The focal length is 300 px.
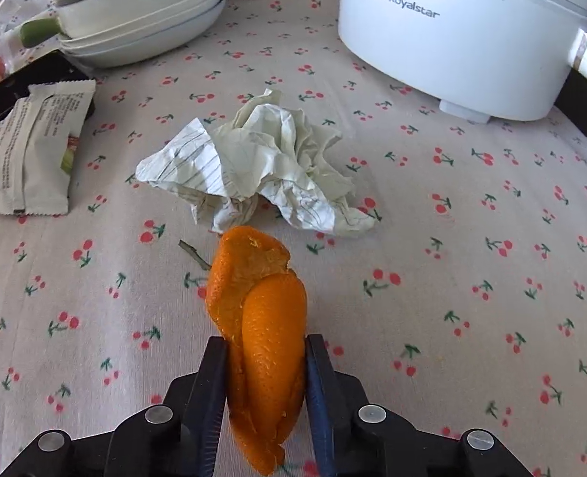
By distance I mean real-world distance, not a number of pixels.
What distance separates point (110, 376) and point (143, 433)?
7.5cm

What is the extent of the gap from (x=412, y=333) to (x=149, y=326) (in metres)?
0.111

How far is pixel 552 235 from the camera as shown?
17.7cm

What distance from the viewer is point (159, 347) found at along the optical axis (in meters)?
0.131

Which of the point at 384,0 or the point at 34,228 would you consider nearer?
the point at 34,228

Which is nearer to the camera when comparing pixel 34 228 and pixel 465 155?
pixel 34 228

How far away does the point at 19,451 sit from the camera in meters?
0.101

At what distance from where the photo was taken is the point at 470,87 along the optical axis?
0.701 ft

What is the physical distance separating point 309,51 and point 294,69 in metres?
0.039

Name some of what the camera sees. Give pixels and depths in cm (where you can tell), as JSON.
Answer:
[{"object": "crumpled lined paper", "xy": [267, 166], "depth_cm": 13.2}, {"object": "white electric pot", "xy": [460, 11], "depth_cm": 17.4}, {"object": "white snack wrapper", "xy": [30, 156], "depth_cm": 16.8}, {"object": "black plastic tray", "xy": [25, 89]}, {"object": "orange peel", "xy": [262, 311], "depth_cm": 10.8}]

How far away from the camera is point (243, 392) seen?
0.101m

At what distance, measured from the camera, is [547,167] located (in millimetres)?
216

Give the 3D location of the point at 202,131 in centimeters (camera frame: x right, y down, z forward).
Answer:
(-3.4, -4.1, 12.7)

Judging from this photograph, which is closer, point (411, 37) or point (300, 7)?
point (411, 37)

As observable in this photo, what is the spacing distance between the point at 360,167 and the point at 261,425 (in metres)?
0.147

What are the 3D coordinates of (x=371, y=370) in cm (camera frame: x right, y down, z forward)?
(3.1, 5.1, 13.0)

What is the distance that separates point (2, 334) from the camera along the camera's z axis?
0.133 meters

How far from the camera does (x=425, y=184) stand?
0.193m
